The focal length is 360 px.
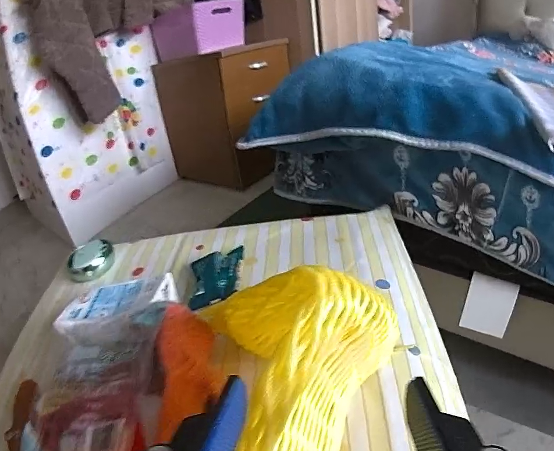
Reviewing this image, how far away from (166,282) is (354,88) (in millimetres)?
310

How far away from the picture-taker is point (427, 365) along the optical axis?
24.4cm

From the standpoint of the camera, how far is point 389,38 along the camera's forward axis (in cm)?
207.4

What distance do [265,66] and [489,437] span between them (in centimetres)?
142.0

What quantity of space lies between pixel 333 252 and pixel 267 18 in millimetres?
1401

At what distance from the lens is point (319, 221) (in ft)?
1.392

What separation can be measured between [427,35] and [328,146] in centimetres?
211.9

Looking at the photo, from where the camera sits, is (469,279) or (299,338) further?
(469,279)

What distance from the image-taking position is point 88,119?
1.229m

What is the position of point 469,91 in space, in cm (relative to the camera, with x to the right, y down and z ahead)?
(21.9, -17.2, 36.7)

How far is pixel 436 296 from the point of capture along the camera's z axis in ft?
1.770

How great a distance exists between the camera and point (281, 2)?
4.327ft

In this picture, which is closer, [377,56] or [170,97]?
[377,56]

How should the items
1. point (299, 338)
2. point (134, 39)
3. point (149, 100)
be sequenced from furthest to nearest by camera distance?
point (149, 100) > point (134, 39) > point (299, 338)

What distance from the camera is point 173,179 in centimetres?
169.5

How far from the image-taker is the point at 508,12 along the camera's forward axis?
148.0cm

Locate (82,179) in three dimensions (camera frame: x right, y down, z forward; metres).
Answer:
(-0.797, -0.220, 1.321)

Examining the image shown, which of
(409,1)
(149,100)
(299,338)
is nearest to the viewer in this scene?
(299,338)

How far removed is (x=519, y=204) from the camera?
370mm

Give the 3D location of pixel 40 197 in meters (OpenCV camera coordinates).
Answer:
(-1.082, -0.184, 1.387)

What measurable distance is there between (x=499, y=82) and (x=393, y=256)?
0.347 metres

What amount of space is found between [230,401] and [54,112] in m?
1.441

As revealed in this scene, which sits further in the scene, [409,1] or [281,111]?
[409,1]
